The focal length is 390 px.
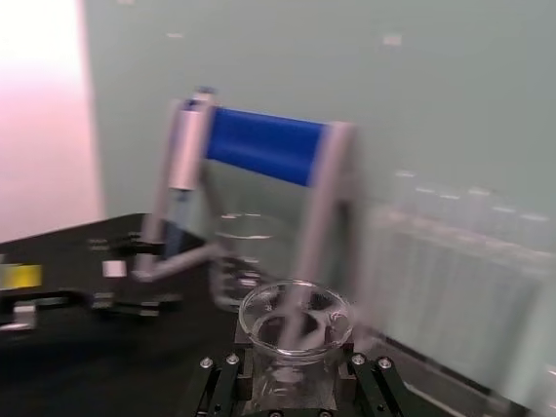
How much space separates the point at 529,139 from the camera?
0.353m

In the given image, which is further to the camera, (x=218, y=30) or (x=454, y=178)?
(x=218, y=30)

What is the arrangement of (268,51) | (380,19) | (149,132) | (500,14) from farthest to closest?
1. (149,132)
2. (268,51)
3. (380,19)
4. (500,14)

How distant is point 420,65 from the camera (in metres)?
0.405

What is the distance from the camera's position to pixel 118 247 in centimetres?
39.8

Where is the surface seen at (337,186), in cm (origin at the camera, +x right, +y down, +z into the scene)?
(6.0, -2.2, 39.5)

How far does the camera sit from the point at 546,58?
1.087 ft

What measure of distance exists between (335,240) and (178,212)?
0.727 ft

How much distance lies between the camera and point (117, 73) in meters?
0.855

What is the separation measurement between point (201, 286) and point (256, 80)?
324mm

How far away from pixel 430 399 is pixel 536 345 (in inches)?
4.72

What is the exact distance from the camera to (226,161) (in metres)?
0.493

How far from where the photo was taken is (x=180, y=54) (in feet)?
2.256

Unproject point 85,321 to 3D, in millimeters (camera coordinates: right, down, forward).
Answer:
(-248, 145, 488)

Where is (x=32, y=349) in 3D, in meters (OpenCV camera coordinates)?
(-0.283, 0.163, 0.436)

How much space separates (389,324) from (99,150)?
861 millimetres

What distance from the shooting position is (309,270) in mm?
401

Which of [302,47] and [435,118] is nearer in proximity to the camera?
[435,118]

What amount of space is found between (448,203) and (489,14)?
17.8cm

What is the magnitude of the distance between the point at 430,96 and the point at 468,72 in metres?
0.043

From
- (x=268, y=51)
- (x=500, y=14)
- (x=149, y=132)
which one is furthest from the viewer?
(x=149, y=132)

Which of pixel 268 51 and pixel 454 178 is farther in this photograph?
pixel 268 51

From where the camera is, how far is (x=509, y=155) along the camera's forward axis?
1.205 ft
